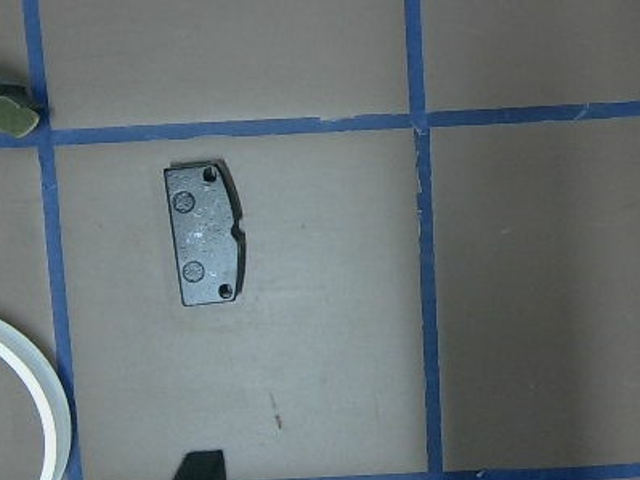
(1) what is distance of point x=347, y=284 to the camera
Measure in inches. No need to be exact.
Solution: Approx. 19in.
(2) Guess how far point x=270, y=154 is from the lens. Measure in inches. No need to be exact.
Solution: Approx. 19in.
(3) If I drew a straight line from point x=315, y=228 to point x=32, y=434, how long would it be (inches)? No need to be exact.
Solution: Approx. 9in.
